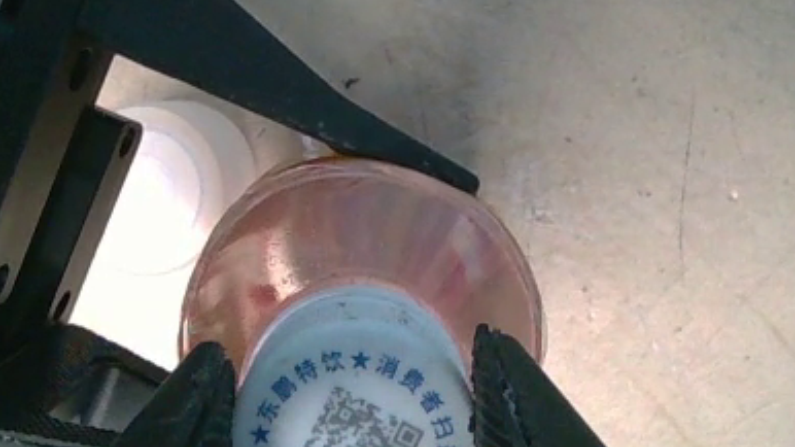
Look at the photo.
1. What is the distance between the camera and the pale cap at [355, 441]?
The camera is 88 millimetres from the pale cap at [355, 441].
